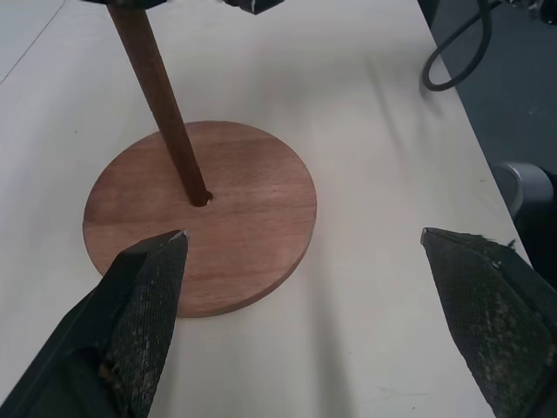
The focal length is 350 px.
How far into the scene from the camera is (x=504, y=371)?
68 millimetres

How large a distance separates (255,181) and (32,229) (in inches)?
5.52

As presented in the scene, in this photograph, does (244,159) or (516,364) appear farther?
(244,159)

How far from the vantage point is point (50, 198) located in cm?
22.3

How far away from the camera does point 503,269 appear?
69 millimetres

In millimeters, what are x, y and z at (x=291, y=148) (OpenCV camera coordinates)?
(8, -42, 233)

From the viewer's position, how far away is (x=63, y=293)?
187 mm

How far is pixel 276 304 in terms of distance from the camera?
185 mm

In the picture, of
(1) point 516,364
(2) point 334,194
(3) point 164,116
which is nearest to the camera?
(1) point 516,364

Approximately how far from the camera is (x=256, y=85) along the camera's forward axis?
287 mm

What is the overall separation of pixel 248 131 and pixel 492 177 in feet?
0.564

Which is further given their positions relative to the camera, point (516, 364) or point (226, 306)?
point (226, 306)

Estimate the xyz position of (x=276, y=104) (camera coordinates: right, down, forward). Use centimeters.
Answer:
(-0.2, -8.4, 27.4)

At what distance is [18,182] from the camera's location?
23.0 cm

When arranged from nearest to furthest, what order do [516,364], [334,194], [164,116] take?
[516,364] → [164,116] → [334,194]

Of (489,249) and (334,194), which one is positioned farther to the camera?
(334,194)

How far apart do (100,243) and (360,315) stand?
14.8cm

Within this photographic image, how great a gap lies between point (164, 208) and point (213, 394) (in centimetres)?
10.4

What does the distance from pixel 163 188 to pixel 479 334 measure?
0.183 meters

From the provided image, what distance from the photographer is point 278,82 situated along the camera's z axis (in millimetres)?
290

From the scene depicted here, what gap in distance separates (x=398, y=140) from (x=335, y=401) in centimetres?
18.0

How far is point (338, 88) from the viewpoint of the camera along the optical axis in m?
0.286

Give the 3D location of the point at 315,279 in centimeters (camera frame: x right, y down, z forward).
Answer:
(2.1, 3.8, 19.3)
